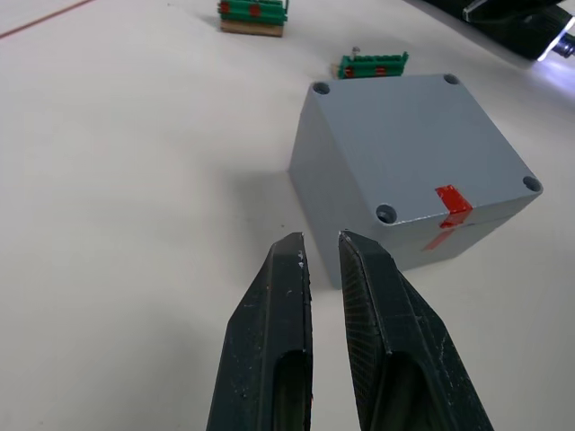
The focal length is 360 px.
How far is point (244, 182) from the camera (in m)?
0.184
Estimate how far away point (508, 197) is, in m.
0.137
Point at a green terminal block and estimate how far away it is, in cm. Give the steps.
Position in the image: (354, 66)
Edges: (340, 63), (405, 63)
Span in the image = 405 − 340 = 65 px
Actual span ≈ 4.4 cm
Depth = focal length × actual span ÷ span in the image = 360 × 4.4 ÷ 65 = 24.4 cm
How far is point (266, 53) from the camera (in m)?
0.244
